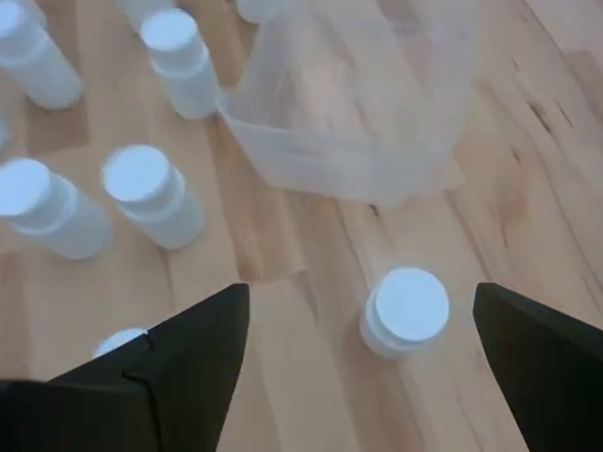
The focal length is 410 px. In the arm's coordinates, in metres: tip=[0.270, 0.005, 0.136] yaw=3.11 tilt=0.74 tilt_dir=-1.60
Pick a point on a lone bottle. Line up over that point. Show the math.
Lone bottle: pixel (406, 309)
Going straight down, the gripper lands at: (341, 352)
Offset right in the image ≈ 0.029 m
Offset up in the image ≈ 0.014 m
Image right, in the arm's axes = (cos(yaw), sin(yaw)) = (cos(3.11), sin(3.11)) = (-1.000, 0.032)
Image up, in the arm's axes = (-sin(yaw), cos(yaw)) = (-0.032, -1.000)
Move = offset right × image right + offset up × image up = 0.029 × (-1.000, 0.032) + 0.014 × (-0.032, -1.000) = (-0.029, -0.013) m
Goal = tip + move = (0.270, 0.005) + (-0.029, -0.013) = (0.241, -0.008) m
Distance to move = √((-0.029)² + (-0.013)²) = 0.032 m
Already lined up (within 0.02 m)? 0.032 ≥ 0.02, so no
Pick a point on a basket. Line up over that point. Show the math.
Basket: pixel (348, 113)
Going straight down, the gripper lands at: (341, 352)
Offset right in the image ≈ 0.007 m
Offset up in the image ≈ 0.180 m
Image right, in the arm's axes = (cos(yaw), sin(yaw)) = (cos(3.11), sin(3.11)) = (-1.000, 0.032)
Image up, in the arm's axes = (-sin(yaw), cos(yaw)) = (-0.032, -1.000)
Move = offset right × image right + offset up × image up = 0.007 × (-1.000, 0.032) + 0.180 × (-0.032, -1.000) = (-0.013, -0.180) m
Goal = tip + move = (0.270, 0.005) + (-0.013, -0.180) = (0.257, -0.175) m
Distance to move = √((-0.013)² + (-0.180)²) = 0.180 m
Already lined up (within 0.02 m)? 0.180 ≥ 0.02, so no
